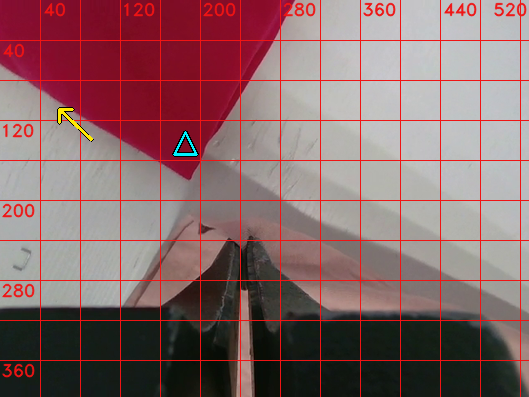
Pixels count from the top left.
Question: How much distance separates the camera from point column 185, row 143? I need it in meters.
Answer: 0.190 m

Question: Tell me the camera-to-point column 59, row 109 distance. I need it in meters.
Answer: 0.197 m

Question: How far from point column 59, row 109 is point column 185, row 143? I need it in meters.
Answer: 0.078 m

